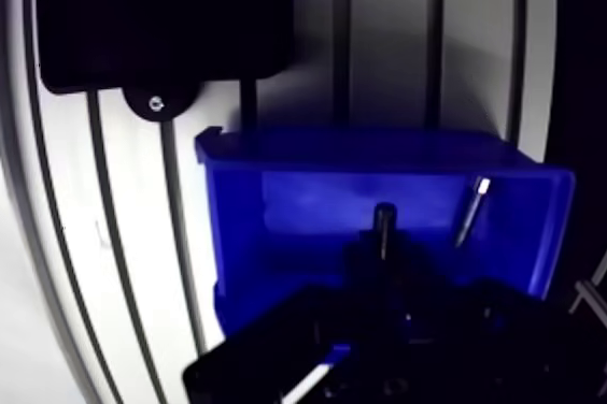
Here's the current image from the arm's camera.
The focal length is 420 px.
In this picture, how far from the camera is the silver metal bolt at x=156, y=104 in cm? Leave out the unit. 21.1
